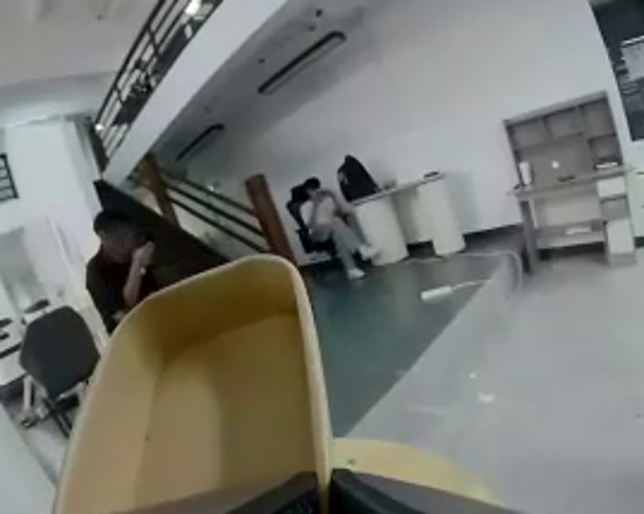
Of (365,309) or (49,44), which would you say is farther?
(49,44)

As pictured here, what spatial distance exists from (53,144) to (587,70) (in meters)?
4.431

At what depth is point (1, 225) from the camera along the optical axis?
4889 millimetres

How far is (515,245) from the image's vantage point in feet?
10.305

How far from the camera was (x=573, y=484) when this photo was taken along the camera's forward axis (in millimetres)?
967

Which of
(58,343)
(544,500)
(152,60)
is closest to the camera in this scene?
(544,500)

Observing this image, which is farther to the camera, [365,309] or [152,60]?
[152,60]

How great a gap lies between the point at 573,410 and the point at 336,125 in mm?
3903

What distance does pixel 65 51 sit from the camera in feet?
16.203

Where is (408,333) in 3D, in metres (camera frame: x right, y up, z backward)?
(0.502, -0.441, -2.035)

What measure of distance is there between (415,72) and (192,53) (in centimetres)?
233.9

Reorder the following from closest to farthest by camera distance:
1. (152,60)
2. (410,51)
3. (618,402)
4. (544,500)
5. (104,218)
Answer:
(544,500) < (618,402) < (104,218) < (410,51) < (152,60)

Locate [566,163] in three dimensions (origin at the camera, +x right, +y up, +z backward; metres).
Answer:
(2.145, 0.866, -2.837)

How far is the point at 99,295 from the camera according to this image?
208.3cm

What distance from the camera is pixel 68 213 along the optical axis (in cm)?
272.9

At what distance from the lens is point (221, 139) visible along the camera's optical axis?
5.716 m

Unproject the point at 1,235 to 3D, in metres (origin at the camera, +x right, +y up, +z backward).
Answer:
(-5.274, 0.475, -4.878)

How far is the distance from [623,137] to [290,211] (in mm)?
3747

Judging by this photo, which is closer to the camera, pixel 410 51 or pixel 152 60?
pixel 410 51

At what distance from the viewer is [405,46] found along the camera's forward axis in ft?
11.475

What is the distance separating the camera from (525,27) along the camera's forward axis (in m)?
2.746

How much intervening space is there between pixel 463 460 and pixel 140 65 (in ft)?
19.103

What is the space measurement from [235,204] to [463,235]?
2515 mm
